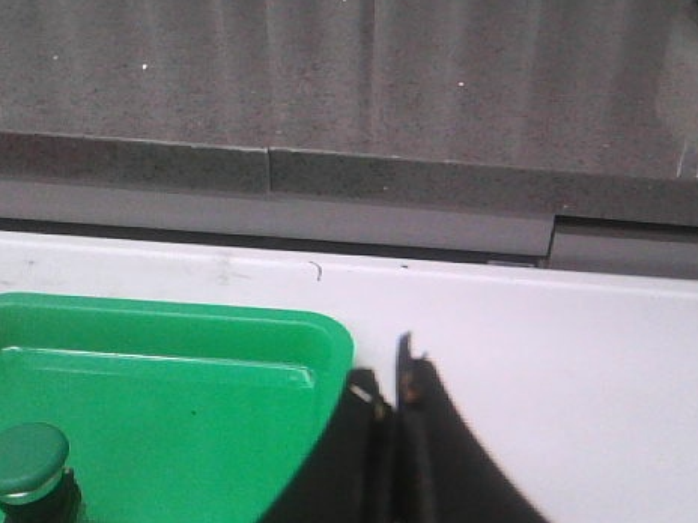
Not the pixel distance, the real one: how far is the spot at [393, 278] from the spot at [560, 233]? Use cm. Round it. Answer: I'd say 14 cm.
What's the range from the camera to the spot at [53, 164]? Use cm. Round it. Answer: Estimated at 58 cm.
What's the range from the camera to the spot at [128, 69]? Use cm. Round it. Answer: Roughly 68 cm from the viewpoint.
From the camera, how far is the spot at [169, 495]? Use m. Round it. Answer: About 0.41 m.
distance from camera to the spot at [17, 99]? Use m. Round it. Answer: Looks like 0.61 m.
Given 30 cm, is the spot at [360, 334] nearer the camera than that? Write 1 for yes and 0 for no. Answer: 0
